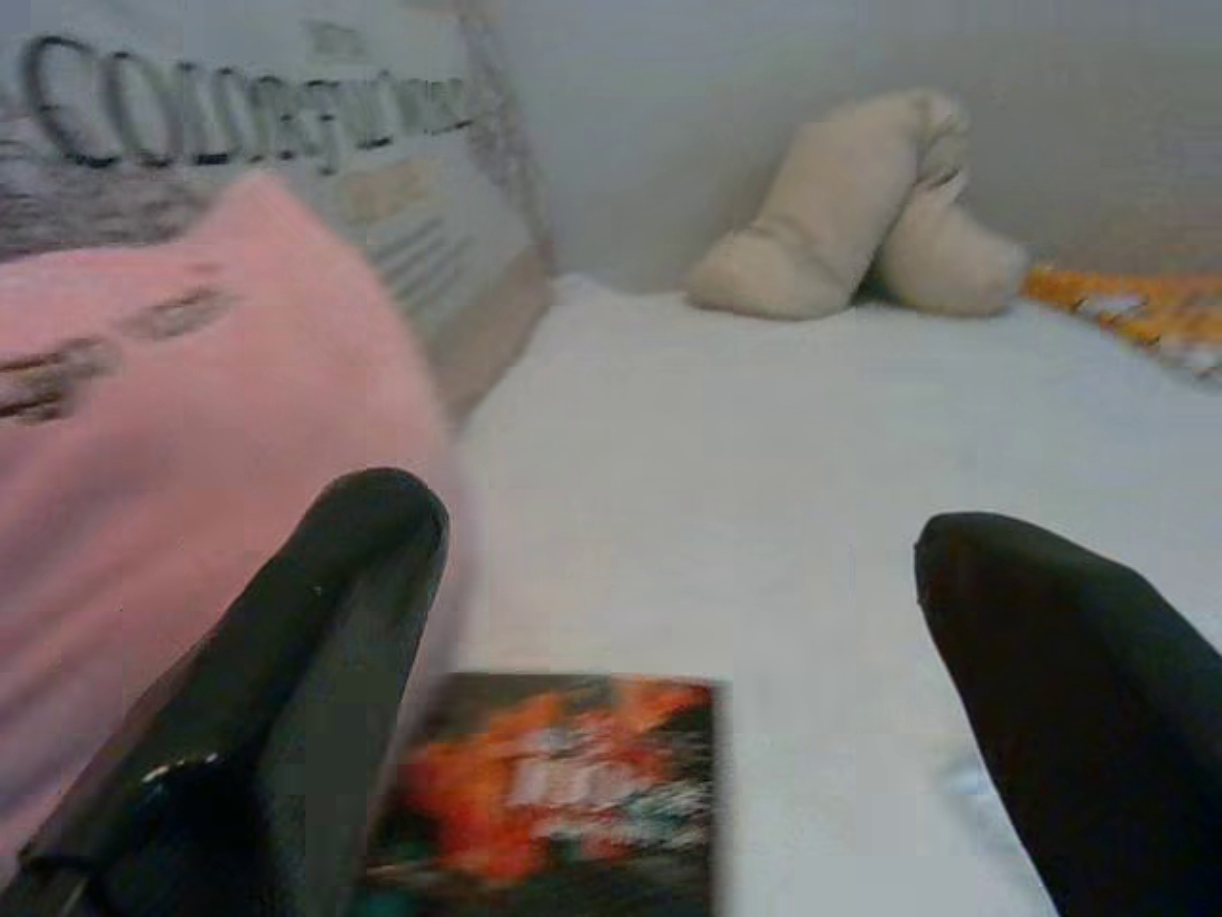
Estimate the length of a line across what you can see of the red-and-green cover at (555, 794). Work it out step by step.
True size: about 14.0 cm
Edge pixels: (392, 794), (716, 794)
Size in pixels = 716 - 392 = 324 px
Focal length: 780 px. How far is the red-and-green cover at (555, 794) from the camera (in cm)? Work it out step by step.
Depth = focal length * true size / size in pixels = 780 * 14.0 / 324 = 33.7 cm
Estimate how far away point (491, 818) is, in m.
0.32
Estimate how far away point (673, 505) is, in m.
0.58
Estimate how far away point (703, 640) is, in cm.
43.4
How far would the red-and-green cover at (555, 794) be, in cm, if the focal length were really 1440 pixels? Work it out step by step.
Depth = focal length * true size / size in pixels = 1440 * 14.0 / 324 = 62.2 cm
